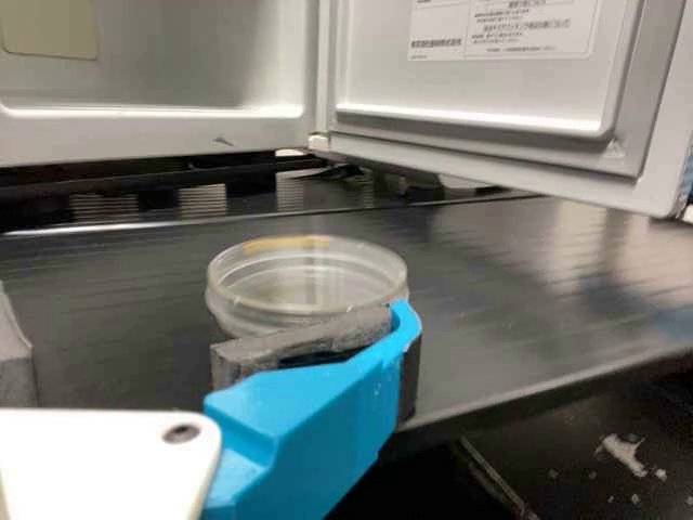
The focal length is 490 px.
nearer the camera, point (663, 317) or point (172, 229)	point (663, 317)
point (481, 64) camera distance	361 millimetres
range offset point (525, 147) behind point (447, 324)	114 millimetres
